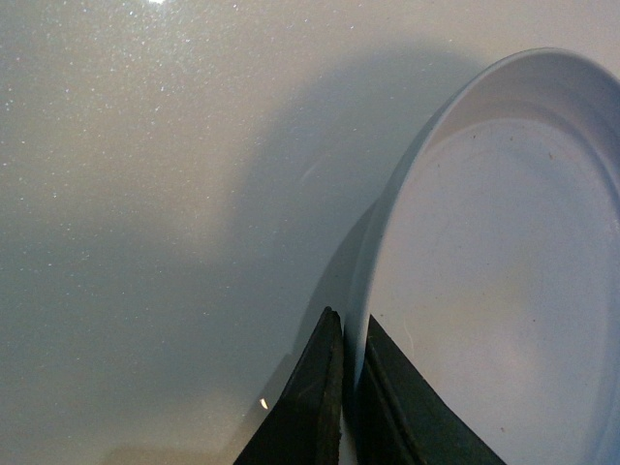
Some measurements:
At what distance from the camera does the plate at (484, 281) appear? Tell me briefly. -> The distance from the camera to the plate at (484, 281) is 134 mm.
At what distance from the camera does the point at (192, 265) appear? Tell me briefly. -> The distance from the camera to the point at (192, 265) is 110 mm.
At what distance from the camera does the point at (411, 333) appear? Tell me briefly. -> The distance from the camera to the point at (411, 333) is 117 mm.
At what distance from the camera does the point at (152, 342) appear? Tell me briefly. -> The distance from the camera to the point at (152, 342) is 106 mm.
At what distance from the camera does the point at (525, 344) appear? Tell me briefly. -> The distance from the camera to the point at (525, 344) is 145 mm.
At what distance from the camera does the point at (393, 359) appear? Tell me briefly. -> The distance from the camera to the point at (393, 359) is 79 mm.
